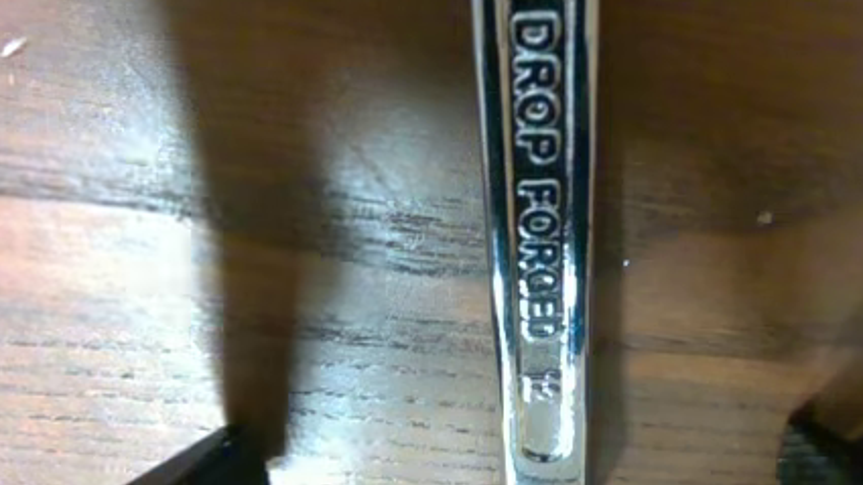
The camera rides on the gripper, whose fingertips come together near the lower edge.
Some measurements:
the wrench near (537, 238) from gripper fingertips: 4.4 centimeters.
